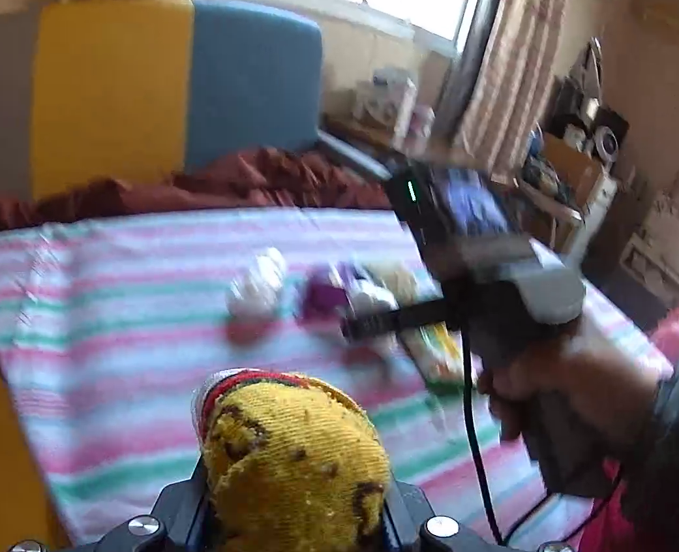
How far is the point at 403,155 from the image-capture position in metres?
1.09

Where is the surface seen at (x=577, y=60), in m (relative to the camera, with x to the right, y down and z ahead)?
(1.207, -1.124, 1.540)

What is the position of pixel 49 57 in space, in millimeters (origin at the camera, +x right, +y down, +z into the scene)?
(-621, -539, 638)

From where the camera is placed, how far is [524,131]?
162.2 centimetres

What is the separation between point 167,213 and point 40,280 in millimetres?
197

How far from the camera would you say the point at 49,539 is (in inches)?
5.17

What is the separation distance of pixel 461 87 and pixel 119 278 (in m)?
1.72

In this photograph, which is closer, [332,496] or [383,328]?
[332,496]

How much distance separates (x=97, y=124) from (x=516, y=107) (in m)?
1.63

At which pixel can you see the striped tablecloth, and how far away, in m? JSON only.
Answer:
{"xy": [118, 383], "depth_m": 0.235}

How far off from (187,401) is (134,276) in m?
0.16

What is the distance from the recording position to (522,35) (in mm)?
1394

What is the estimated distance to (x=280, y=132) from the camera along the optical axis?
3.386 feet

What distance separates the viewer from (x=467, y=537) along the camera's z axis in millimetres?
66

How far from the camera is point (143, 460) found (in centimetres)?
19.4

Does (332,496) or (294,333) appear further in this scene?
(294,333)

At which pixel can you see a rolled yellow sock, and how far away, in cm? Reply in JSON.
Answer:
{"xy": [297, 494], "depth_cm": 7.3}

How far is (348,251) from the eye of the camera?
1.630 feet

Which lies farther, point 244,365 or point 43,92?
point 43,92
